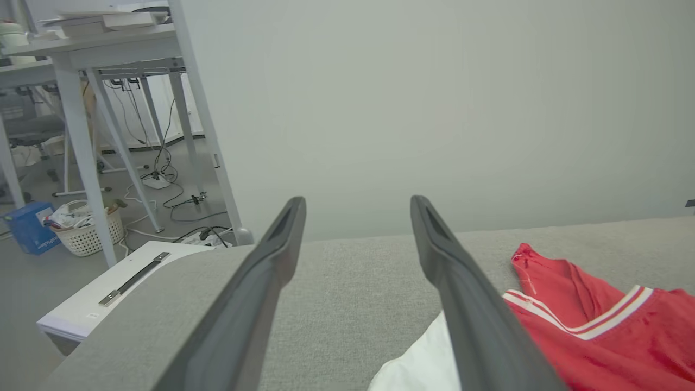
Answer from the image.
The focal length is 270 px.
The garment at (597,330) appears at a camera distance of 23.7 cm.
The distance between the lens and the point at (265,243) is 8.1 cm.
Measured from the camera, the closer of the basket at (86,233) and the point at (374,94) is the point at (374,94).
The point at (466,138) sits 56.5 cm from the camera.
The point at (131,294) has a depth from the camera of 39.3 cm.
Looking at the point at (430,259) and the point at (530,224), the one further back is the point at (530,224).
The distance from the point at (530,224) to the point at (430,259) is 70.2 cm.
